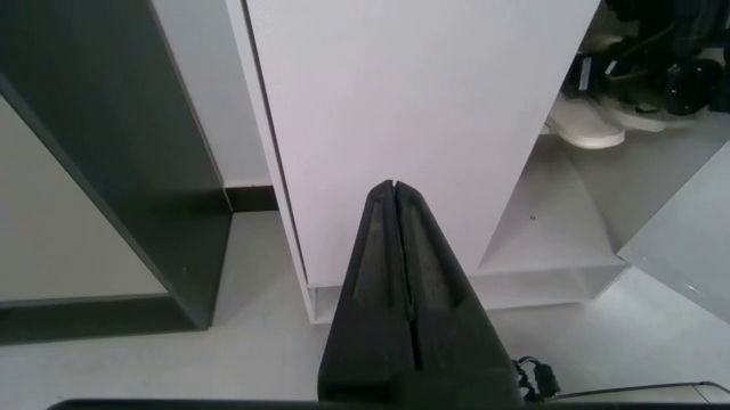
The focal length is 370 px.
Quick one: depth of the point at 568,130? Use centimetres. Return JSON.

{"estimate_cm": 37}

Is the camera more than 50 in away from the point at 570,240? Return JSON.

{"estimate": false}

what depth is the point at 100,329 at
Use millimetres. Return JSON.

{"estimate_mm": 545}

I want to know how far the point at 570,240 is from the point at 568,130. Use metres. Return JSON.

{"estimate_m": 0.22}

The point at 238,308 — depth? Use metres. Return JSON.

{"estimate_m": 0.60}

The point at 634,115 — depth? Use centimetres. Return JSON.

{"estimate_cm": 38}

